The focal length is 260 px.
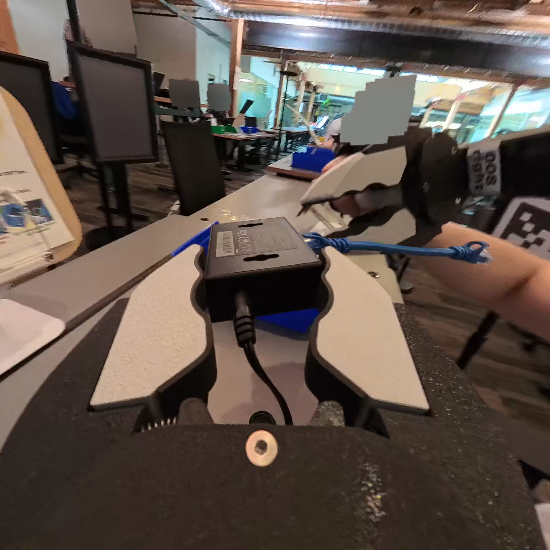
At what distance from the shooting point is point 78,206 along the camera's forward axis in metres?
2.564

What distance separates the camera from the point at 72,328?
16.72 inches

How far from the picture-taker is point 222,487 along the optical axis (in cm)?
4.6

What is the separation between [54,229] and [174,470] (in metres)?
0.441

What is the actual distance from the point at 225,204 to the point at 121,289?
0.769 meters

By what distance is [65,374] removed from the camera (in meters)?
0.065

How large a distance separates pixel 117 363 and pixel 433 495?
7.2 cm

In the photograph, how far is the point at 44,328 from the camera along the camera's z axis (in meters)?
0.406

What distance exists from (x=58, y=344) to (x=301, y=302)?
1.453 ft

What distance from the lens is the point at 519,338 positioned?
6.180 feet

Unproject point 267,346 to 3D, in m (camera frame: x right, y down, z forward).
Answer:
(-0.016, 0.124, 0.466)

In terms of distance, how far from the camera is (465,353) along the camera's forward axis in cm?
87.7

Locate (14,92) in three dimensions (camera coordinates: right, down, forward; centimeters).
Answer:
(-78.5, -55.0, 73.3)

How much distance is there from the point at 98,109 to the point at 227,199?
622mm

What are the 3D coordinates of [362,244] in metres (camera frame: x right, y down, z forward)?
(0.057, -0.021, 0.174)

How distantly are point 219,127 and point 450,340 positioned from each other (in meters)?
4.208

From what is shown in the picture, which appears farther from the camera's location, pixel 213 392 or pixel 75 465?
pixel 213 392

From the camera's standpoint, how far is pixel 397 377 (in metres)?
0.069

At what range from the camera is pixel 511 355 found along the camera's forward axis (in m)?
1.713

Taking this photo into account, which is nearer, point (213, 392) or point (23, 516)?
point (23, 516)

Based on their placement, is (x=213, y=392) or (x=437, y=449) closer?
(x=437, y=449)
